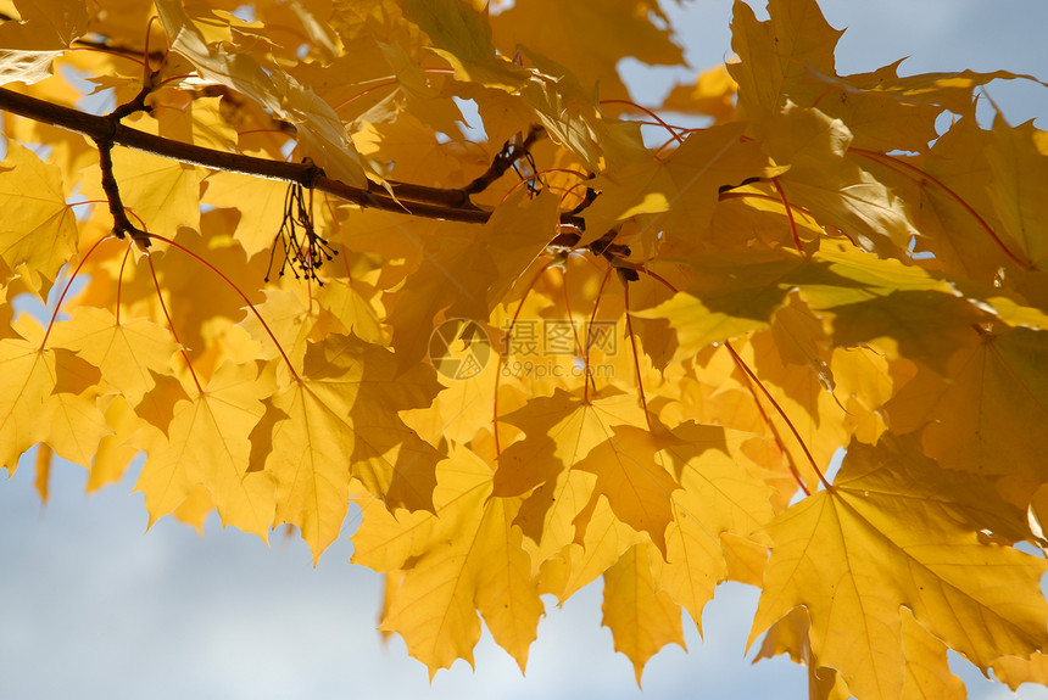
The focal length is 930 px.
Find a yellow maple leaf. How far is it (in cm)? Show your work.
Position in the image: (213, 453)
Edge pixels: (206, 508), (229, 364)
Apparent size = sqrt((229 - 206)**2 + (508 - 364)**2) = 146 px
Physical size ~ 8.7 cm
Distance from the camera = focal length * physical size / apparent size = 930 * 8.7 / 146 = 55.4 cm
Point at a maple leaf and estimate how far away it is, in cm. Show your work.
Position in the image: (453, 569)
Edge pixels: (441, 464), (470, 661)
Apparent size = sqrt((470 - 441)**2 + (661 - 464)**2) = 199 px
Physical size ~ 11.9 cm
Distance from the camera = focal length * physical size / apparent size = 930 * 11.9 / 199 = 55.6 cm
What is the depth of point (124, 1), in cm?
63.7
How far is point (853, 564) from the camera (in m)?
0.49
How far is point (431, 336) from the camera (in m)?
0.47
